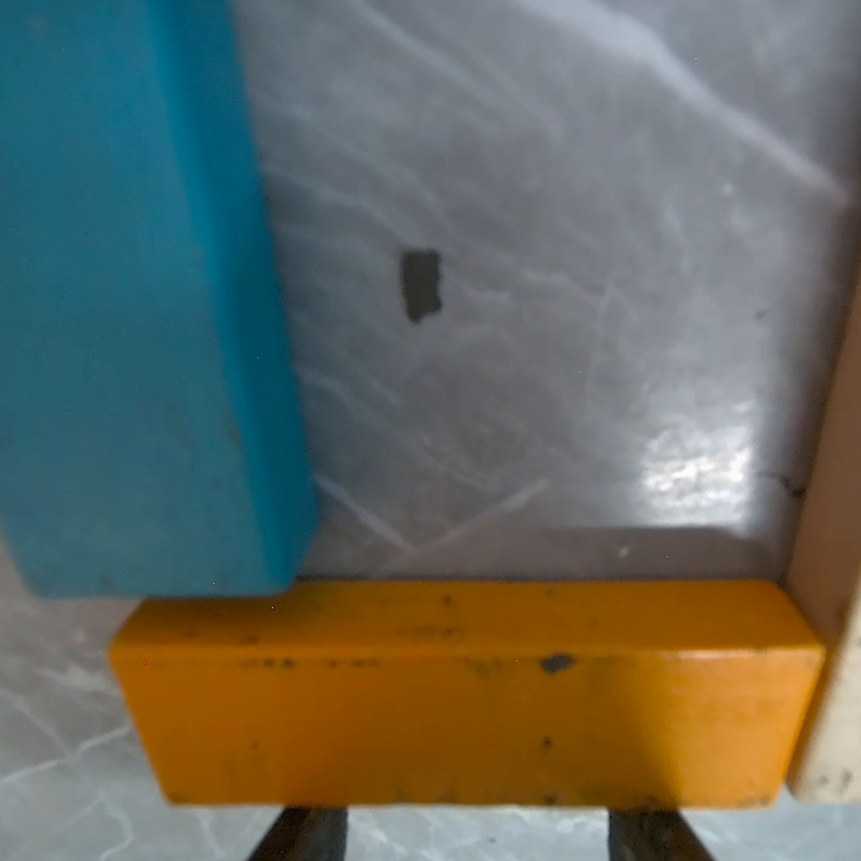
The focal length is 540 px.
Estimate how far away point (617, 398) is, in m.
0.065
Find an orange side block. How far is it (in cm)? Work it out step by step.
Pixel: (344, 693)
Endpoints: (125, 695), (810, 694)
Size in the image = sqrt((810 - 125)^2 + (695 - 694)^2) = 685 px
Physical size: about 8.6 cm
Depth = focal length * physical size / size in the image = 540 * 8.6 / 685 = 6.8 cm
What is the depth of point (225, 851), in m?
0.105
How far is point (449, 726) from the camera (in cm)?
7.0
